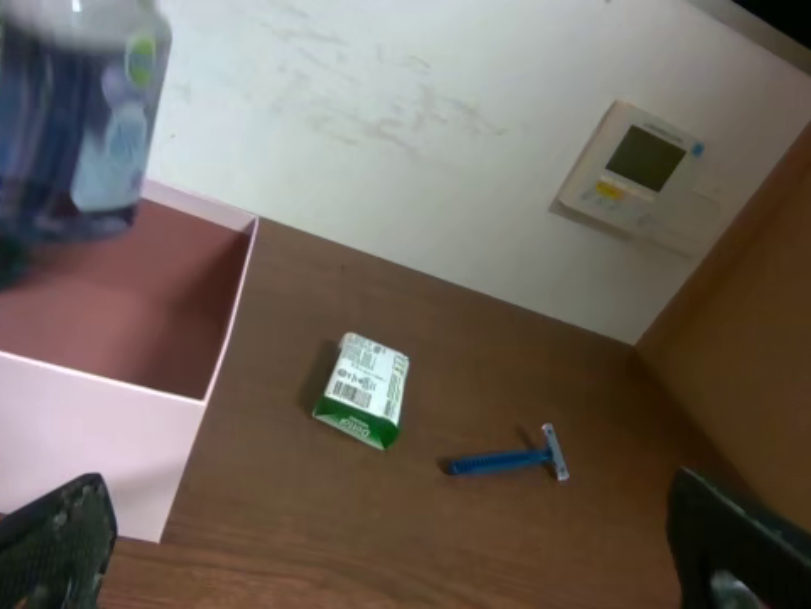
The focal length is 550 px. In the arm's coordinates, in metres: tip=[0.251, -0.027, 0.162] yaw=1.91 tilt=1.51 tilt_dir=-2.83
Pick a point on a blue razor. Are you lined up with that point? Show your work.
Blue razor: pixel (499, 462)
Going straight down, the gripper lands: below the picture
Error right in the picture ≈ 0.168 m
Error up in the picture ≈ 0.235 m
Picture right, in the arm's axes = (cos(yaw), sin(yaw)) = (cos(1.91), sin(1.91)) = (-0.333, 0.943)
Picture up, in the arm's axes = (-sin(yaw), cos(yaw)) = (-0.943, -0.333)
Move = error right × picture right + error up × picture up = 0.168 × (-0.333, 0.943) + 0.235 × (-0.943, -0.333) = (-0.278, 0.080) m
Goal = tip + move = (0.251, -0.027) + (-0.278, 0.080) = (-0.027, 0.053) m
Distance to move = √((-0.278)² + 0.080²) = 0.289 m
Lined up (within 0.02 m)? 0.289 ≥ 0.02, so no
